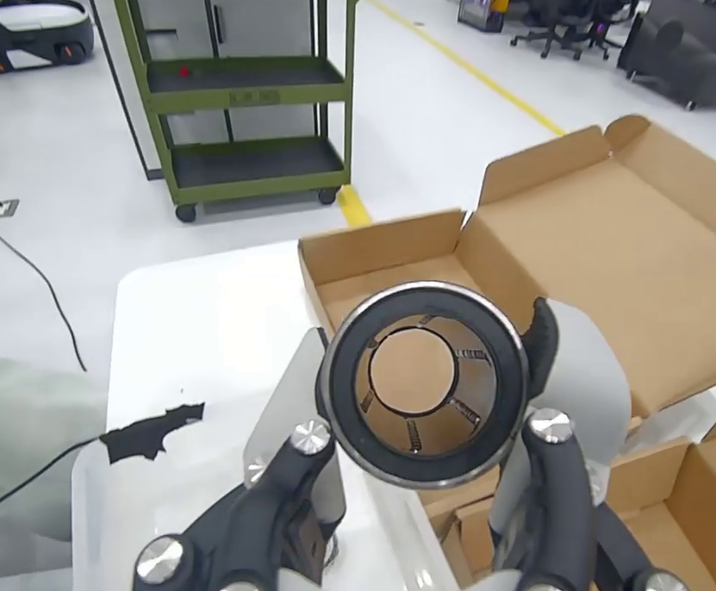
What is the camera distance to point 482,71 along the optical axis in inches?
105.60

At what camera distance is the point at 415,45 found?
298.7 cm

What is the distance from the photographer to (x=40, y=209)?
162.9 cm

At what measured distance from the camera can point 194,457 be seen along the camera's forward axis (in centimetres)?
36.2

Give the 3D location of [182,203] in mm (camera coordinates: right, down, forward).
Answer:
(-600, -309, 1506)

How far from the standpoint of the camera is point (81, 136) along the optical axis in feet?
6.604

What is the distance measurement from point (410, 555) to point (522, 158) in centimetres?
43.3

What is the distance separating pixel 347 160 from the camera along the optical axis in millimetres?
1542

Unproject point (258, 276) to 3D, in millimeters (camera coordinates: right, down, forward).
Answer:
(-121, -23, 522)

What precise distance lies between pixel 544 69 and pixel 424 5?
1.622 m

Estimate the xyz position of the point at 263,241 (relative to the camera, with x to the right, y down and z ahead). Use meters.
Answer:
(-0.333, -0.184, 1.503)

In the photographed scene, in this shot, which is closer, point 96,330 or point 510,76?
point 96,330

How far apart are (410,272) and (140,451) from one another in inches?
13.27

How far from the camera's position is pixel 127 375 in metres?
0.428

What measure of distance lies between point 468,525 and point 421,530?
0.050 metres

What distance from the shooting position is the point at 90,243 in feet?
4.906

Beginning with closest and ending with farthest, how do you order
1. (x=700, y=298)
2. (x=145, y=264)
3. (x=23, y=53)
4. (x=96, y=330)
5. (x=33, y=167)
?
(x=700, y=298), (x=96, y=330), (x=145, y=264), (x=33, y=167), (x=23, y=53)

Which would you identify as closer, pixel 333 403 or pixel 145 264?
pixel 333 403

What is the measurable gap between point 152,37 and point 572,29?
2819 mm

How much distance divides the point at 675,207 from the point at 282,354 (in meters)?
0.464

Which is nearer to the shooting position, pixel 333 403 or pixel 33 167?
pixel 333 403

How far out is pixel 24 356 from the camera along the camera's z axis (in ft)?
3.837

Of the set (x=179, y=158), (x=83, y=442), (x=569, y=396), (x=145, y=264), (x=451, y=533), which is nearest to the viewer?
(x=569, y=396)
